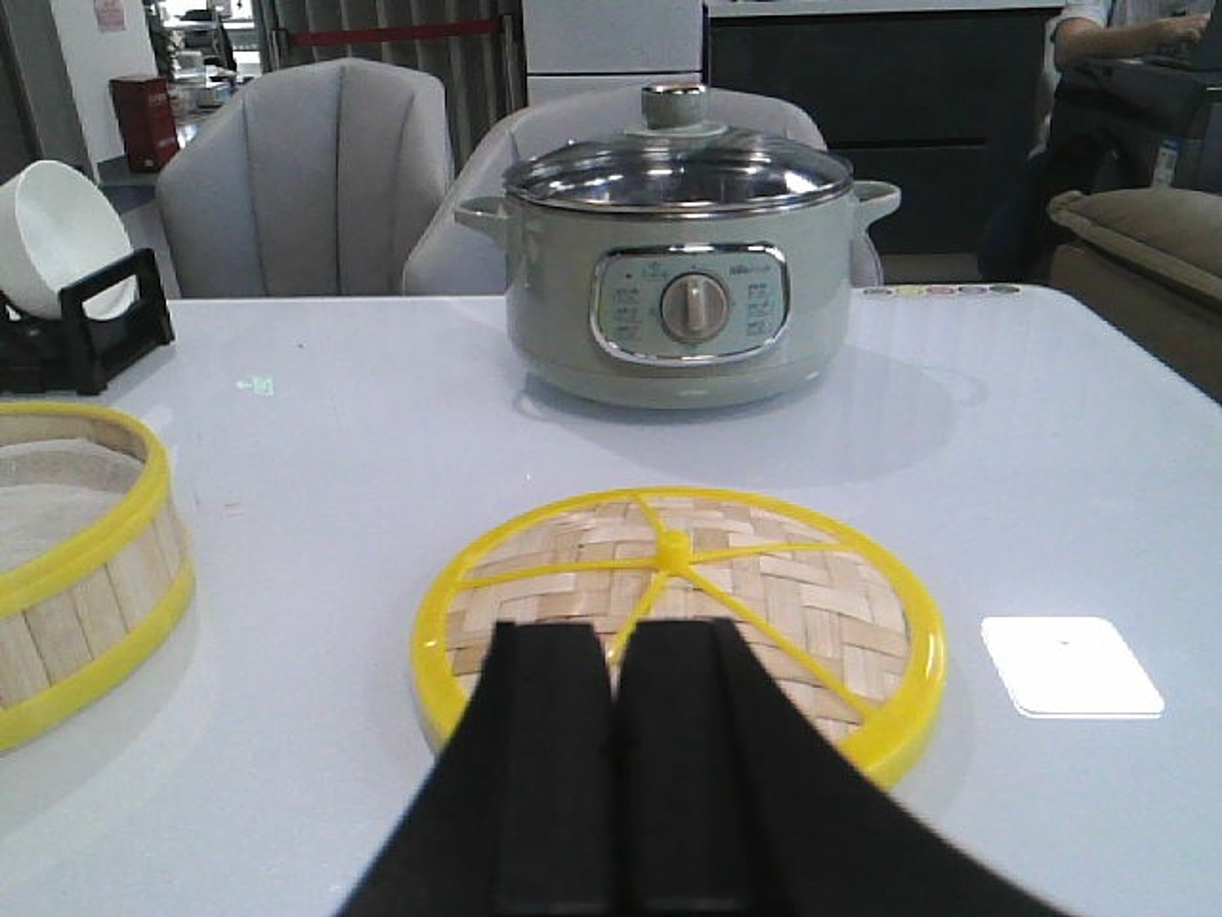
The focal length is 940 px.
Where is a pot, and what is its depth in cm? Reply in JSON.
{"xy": [676, 247], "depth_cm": 55.1}
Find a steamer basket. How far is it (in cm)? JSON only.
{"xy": [96, 602], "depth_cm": 38.4}
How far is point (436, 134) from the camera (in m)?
1.395
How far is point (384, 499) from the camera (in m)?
0.537
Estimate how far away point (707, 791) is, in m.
0.087
